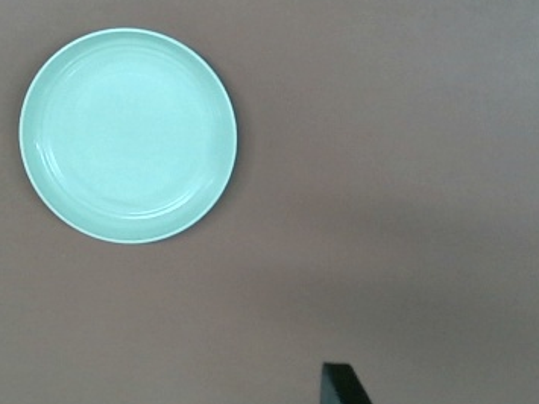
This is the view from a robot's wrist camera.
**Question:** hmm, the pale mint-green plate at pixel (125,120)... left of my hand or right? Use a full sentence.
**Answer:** With the gripper as reference, the pale mint-green plate at pixel (125,120) sits to the left.

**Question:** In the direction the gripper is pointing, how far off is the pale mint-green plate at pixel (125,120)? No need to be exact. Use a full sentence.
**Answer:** For the fingertips to be even with the pale mint-green plate at pixel (125,120), the arm must advance 40 cm.

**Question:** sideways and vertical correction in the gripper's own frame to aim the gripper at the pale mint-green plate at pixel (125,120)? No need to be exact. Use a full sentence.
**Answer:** It's 5 cm left and 5 cm up in the gripper's frame.

